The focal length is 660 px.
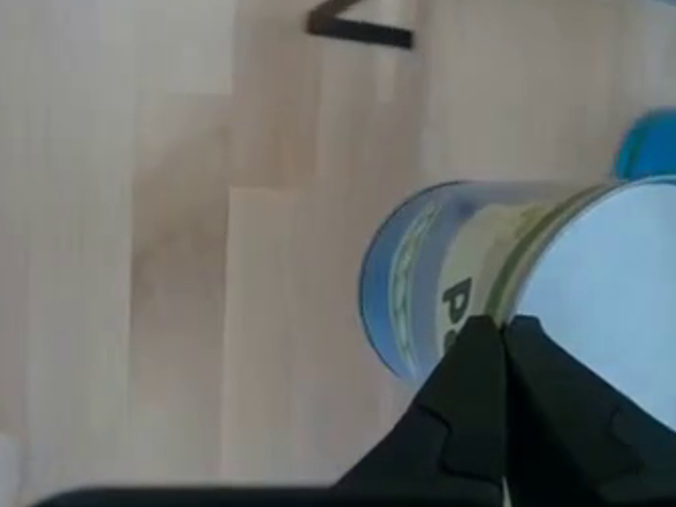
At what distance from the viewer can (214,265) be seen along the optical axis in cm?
36.4

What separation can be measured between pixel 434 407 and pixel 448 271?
7.7 centimetres

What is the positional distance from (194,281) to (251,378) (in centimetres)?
6.3

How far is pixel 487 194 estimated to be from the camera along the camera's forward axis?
0.511 feet

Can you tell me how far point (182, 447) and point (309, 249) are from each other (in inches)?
4.98

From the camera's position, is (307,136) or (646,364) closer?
(646,364)

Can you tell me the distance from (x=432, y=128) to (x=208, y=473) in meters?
0.241

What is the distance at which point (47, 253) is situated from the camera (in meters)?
0.337

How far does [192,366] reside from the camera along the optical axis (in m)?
0.366

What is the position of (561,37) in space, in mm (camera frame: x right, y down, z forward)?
(89, -86, 249)

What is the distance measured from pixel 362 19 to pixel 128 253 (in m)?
0.181

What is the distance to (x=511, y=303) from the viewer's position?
0.109 m

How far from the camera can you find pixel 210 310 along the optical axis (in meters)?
0.366

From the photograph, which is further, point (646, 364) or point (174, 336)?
point (174, 336)

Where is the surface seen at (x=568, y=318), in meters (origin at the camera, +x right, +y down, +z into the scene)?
(0.041, 0.012, 0.114)

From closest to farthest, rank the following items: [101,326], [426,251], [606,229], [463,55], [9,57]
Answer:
[606,229] < [426,251] < [463,55] < [9,57] < [101,326]

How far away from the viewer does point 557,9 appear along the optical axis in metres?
0.247

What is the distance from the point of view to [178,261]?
1.173 feet

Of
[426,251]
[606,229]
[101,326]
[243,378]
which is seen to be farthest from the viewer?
[243,378]

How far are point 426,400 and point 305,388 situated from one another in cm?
32.3

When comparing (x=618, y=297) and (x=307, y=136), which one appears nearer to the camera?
(x=618, y=297)

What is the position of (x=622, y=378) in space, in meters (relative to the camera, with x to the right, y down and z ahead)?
(0.054, 0.024, 0.118)

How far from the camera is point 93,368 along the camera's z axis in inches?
13.78
